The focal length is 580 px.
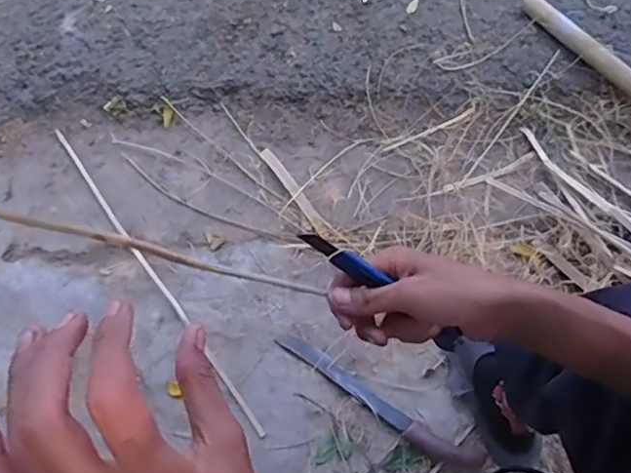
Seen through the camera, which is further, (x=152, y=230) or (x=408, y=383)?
(x=152, y=230)

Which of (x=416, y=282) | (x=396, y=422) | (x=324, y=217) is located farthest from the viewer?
(x=324, y=217)

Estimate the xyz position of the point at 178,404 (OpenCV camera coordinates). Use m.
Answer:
(-0.240, 0.297, 1.055)

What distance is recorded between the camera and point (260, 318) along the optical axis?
3.773 ft

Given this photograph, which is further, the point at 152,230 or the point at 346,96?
the point at 346,96

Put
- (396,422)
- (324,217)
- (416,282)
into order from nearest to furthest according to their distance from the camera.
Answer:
1. (416,282)
2. (396,422)
3. (324,217)

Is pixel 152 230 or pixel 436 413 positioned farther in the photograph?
pixel 152 230

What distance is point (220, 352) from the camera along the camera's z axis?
1.101m

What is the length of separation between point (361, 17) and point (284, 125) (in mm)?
378

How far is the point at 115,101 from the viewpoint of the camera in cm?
143.3

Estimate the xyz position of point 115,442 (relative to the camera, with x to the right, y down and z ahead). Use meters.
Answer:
(-0.081, 0.084, 0.245)

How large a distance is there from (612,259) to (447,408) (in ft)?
1.533

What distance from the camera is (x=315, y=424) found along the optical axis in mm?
1014

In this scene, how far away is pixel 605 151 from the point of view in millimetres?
1330

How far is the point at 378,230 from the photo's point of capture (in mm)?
1229

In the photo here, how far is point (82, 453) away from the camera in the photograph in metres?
0.254

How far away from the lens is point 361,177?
1.314 m

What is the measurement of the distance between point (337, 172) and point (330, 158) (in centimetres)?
4.5

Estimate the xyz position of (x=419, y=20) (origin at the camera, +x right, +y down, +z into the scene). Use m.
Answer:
(0.270, -0.556, 1.491)

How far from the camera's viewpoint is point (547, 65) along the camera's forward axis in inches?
55.85

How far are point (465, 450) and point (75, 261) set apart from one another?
33.96 inches

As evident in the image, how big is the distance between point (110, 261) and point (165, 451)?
1051mm

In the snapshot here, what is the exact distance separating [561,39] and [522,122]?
27.4 centimetres
